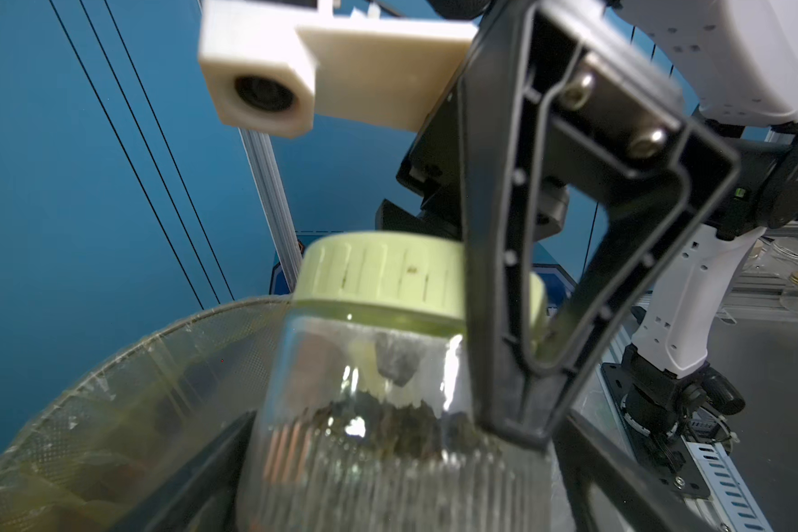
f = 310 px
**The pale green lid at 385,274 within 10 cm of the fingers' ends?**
yes

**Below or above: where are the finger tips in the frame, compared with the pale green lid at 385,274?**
below

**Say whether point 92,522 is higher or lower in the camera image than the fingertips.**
lower

